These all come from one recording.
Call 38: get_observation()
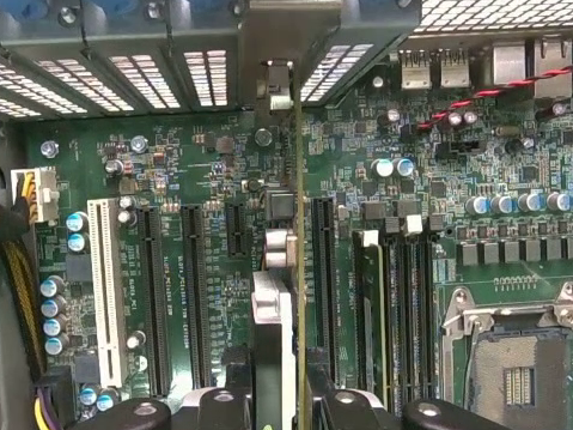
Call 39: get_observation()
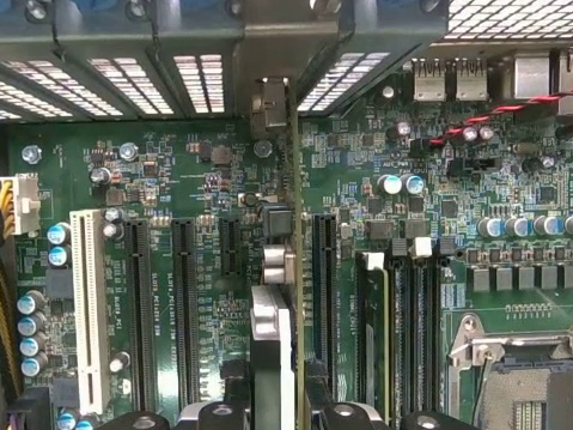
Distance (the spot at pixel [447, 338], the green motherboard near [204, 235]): 12.1 centimetres.
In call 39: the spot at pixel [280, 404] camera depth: 13.0 centimetres.
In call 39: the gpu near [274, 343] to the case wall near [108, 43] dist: 8.7 centimetres.
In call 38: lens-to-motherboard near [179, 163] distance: 21.9 centimetres.
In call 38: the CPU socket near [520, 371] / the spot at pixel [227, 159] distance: 17.9 centimetres.
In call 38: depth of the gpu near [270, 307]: 13.5 centimetres.
